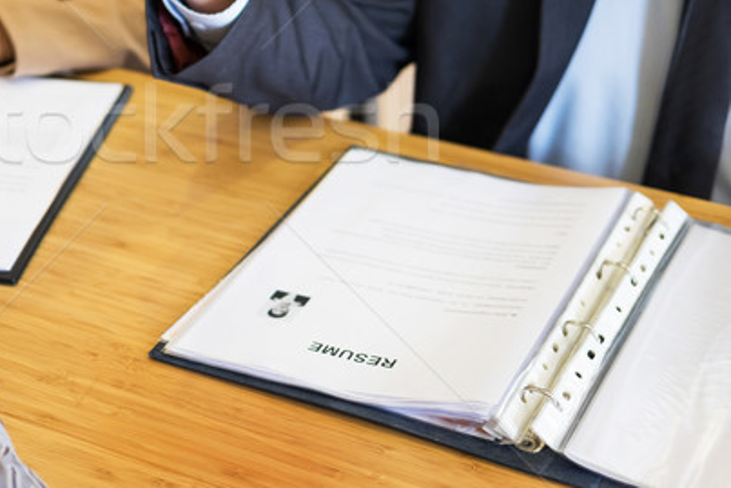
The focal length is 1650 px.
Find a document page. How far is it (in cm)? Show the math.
Pixel: (401, 287)
Edge pixels: (165, 345), (612, 222)
Apparent size = sqrt((612 - 165)**2 + (345 - 222)**2) = 464 px
Physical size ~ 30.6 cm
Depth = focal length * physical size / apparent size = 1650 * 30.6 / 464 = 108.8 cm
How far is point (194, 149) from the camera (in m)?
1.285
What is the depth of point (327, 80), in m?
1.396
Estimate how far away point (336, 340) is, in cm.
104.4
